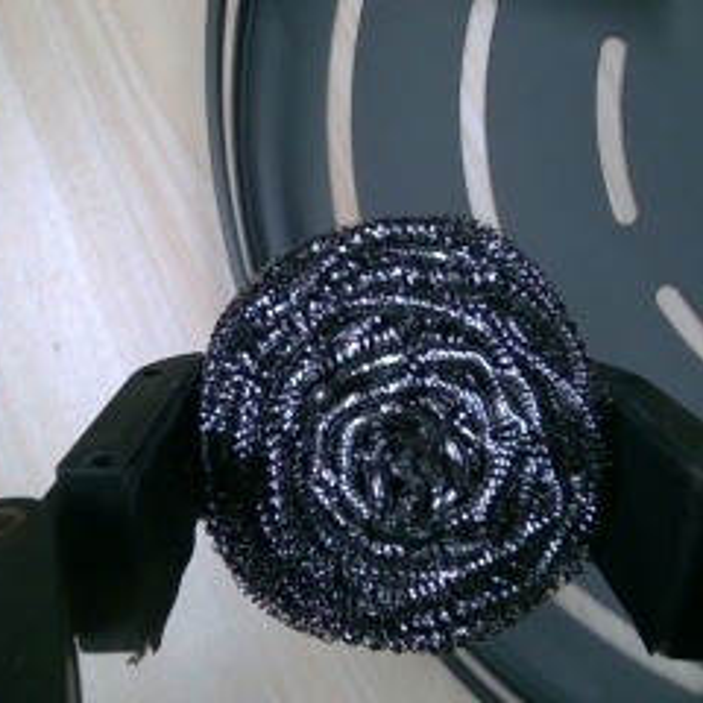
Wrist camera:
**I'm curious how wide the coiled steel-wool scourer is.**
Approx. 45 millimeters

